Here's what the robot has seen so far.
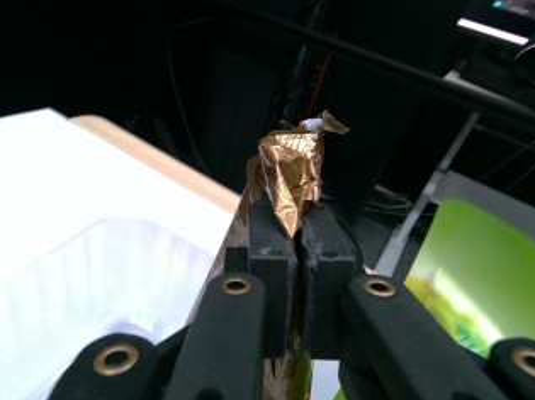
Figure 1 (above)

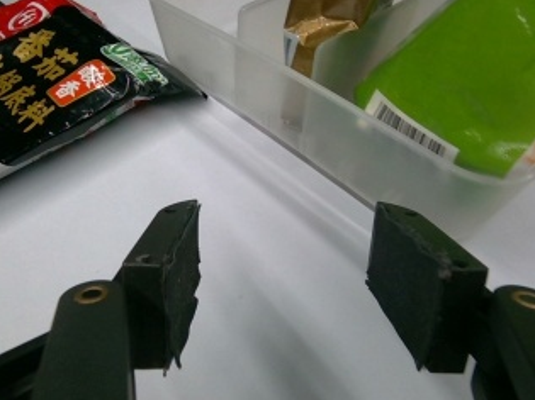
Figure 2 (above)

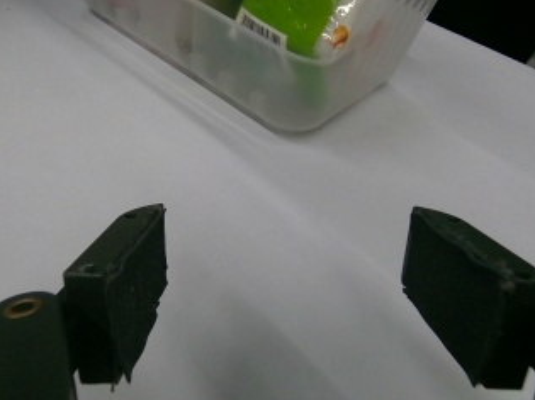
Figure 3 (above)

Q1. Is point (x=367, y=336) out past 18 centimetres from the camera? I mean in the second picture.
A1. No

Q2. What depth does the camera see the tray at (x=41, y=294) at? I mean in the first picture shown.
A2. 18.3 centimetres

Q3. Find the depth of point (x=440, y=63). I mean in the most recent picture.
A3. 32.0 centimetres

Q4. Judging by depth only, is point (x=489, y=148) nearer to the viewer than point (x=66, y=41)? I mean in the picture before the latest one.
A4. Yes

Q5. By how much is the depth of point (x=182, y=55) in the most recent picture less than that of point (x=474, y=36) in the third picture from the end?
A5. 95.9 centimetres

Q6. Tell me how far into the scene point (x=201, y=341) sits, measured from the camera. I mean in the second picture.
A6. 13.8 centimetres

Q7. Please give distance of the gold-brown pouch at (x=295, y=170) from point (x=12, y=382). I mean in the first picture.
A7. 20.1 centimetres

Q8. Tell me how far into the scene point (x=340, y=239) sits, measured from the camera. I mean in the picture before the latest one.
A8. 16.8 centimetres

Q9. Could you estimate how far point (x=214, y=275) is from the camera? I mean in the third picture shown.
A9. 14.7 centimetres

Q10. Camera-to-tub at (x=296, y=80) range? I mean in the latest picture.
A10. 18.3 centimetres

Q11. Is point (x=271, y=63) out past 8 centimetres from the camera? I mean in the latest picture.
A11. Yes

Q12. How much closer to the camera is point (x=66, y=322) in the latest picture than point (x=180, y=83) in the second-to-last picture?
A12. 14.6 centimetres

